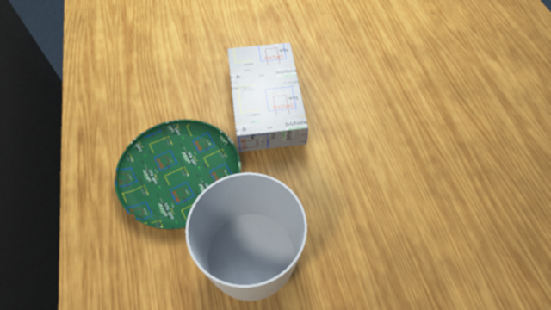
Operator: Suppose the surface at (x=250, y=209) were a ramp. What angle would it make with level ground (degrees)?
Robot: Around 84 deg.
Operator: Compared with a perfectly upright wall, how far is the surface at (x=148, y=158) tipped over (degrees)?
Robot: Around 90 deg.
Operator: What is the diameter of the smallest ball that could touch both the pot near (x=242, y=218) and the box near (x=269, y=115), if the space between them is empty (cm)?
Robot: Around 11.2 cm.
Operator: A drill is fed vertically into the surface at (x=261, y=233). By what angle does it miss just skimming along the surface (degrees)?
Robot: Around 90 deg.
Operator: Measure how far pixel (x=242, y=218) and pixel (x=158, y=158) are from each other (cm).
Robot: Around 18.3 cm.
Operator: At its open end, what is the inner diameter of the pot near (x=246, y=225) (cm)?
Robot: Around 14.6 cm.
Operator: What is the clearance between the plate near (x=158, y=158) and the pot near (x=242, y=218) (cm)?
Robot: Around 1.5 cm.
